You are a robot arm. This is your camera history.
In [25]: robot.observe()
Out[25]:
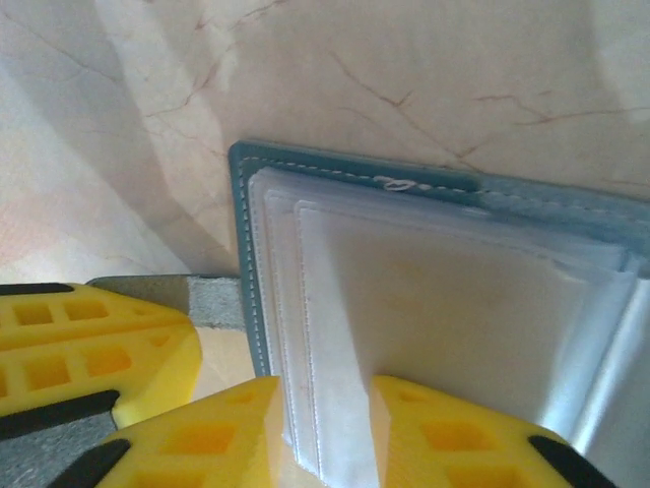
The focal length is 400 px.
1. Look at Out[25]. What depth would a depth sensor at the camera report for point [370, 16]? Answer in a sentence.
The camera depth at point [370, 16] is 7 centimetres.
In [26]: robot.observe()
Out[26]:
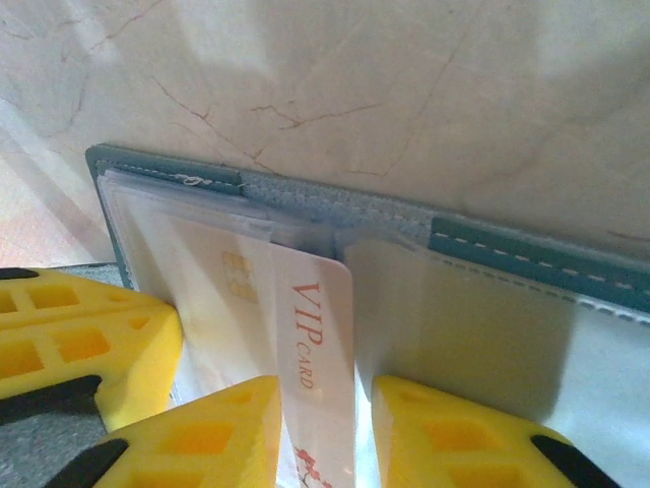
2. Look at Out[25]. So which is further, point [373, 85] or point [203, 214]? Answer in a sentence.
From the camera's viewpoint, the farther of point [373, 85] and point [203, 214] is point [203, 214].
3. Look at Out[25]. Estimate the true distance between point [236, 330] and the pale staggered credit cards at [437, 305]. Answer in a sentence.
Taking depth into account, point [236, 330] and the pale staggered credit cards at [437, 305] are 8 centimetres apart.
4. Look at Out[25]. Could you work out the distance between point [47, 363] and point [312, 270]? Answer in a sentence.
A straight line from point [47, 363] to point [312, 270] would be 6 centimetres long.
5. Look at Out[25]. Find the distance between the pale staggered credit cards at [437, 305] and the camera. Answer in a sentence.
Measured from the camera, the pale staggered credit cards at [437, 305] are 7 centimetres away.
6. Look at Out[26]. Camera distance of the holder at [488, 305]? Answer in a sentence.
Looking through the camera, the holder at [488, 305] is about 7 centimetres away.
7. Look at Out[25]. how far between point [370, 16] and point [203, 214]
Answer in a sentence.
Between point [370, 16] and point [203, 214], the distance is 7 centimetres.
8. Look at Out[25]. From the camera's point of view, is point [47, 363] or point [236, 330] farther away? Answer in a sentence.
Between point [236, 330] and point [47, 363], the object deeper in the scene is point [236, 330].
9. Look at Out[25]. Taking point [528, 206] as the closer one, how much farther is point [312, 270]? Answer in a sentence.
The depth gap between point [528, 206] and the farther point [312, 270] is 2 centimetres.
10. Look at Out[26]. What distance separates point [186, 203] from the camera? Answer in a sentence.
From the look of it, point [186, 203] is 9 centimetres from the camera.
